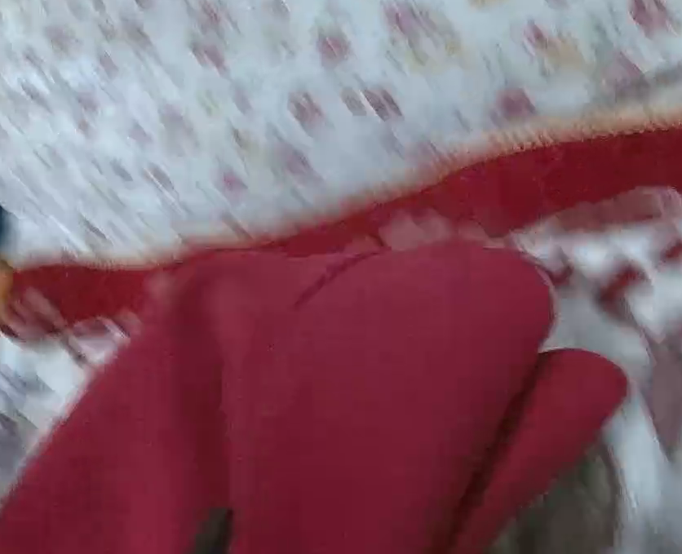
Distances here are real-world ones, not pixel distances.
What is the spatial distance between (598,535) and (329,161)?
343mm

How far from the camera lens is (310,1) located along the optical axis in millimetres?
350

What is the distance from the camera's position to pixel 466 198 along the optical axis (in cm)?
29.9

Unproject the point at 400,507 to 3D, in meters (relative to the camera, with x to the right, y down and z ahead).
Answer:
(0.013, 0.047, 0.096)

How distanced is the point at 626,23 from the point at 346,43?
7.76 inches

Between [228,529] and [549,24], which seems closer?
[228,529]

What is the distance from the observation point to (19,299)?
58.7cm

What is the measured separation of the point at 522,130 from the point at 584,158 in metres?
0.054

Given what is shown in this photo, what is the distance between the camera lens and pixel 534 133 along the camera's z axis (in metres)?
0.315

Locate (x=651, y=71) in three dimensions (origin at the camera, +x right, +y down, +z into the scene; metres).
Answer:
(0.189, -0.140, 0.252)

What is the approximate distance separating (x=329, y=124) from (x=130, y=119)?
0.263 metres

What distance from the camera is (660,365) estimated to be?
15.7cm

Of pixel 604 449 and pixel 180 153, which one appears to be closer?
pixel 604 449

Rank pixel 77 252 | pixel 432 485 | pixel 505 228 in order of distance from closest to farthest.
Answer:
pixel 432 485 → pixel 505 228 → pixel 77 252

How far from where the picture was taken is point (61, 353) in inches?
21.89

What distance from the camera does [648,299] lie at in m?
0.182

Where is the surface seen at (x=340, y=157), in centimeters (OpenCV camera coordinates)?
(0.0, -9.8, 39.9)

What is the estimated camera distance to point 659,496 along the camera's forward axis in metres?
0.123

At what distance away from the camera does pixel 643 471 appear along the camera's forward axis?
132 millimetres

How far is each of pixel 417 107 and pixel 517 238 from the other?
0.467 feet

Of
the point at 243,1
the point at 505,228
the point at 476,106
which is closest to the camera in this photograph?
the point at 505,228

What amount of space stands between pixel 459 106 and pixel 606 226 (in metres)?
0.146

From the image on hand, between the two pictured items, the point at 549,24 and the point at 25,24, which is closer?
the point at 549,24
